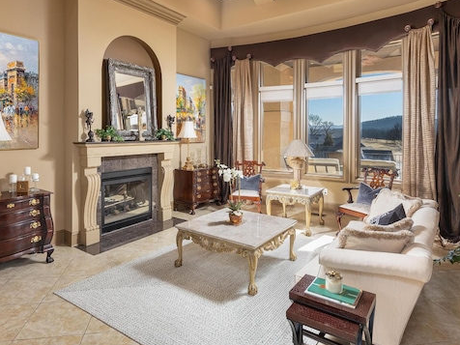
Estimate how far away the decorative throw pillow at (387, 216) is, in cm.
271.9
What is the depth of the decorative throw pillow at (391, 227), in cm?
236.1
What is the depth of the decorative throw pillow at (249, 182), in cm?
540.6
